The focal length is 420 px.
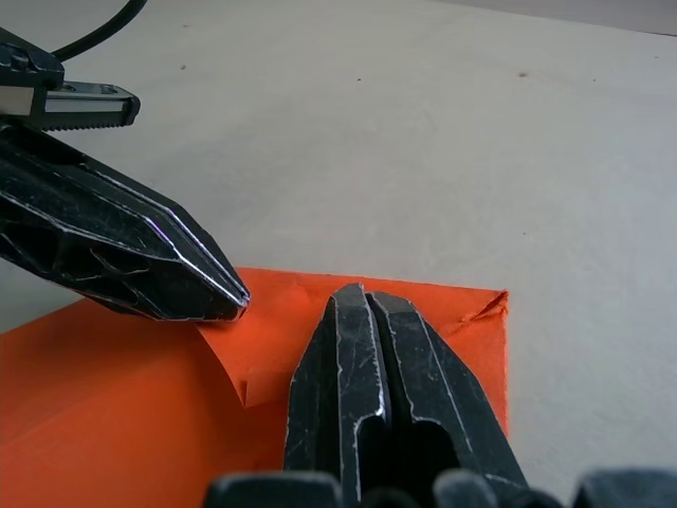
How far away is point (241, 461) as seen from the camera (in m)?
0.090

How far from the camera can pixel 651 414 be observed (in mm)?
95

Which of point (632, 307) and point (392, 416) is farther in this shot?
point (632, 307)

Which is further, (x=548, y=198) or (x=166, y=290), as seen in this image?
(x=548, y=198)

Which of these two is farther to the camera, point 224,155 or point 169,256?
point 224,155

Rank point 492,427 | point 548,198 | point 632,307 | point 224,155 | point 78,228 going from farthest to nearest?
point 224,155, point 548,198, point 632,307, point 78,228, point 492,427

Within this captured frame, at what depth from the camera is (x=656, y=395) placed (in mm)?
98

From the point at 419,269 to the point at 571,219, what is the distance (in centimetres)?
5.8

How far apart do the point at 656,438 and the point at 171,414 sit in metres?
0.113

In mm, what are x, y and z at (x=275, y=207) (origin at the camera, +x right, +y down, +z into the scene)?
(-24, -16, 157)

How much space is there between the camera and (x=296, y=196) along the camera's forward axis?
16.1 centimetres

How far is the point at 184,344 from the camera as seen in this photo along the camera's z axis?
4.59 inches

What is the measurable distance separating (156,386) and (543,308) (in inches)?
4.19

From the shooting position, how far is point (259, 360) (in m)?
0.099

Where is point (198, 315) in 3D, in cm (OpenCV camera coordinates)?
(-3.5, 1.6, 10.3)

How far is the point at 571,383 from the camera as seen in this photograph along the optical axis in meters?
0.100

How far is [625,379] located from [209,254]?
0.357 feet

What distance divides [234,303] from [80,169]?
1.96 inches

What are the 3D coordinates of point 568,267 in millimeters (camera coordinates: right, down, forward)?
(70, 5, 125)

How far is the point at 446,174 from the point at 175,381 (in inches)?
4.69

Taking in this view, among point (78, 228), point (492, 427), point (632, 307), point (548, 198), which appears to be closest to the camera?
point (492, 427)

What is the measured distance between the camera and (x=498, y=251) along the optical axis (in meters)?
0.131

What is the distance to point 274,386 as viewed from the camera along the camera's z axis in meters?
0.095
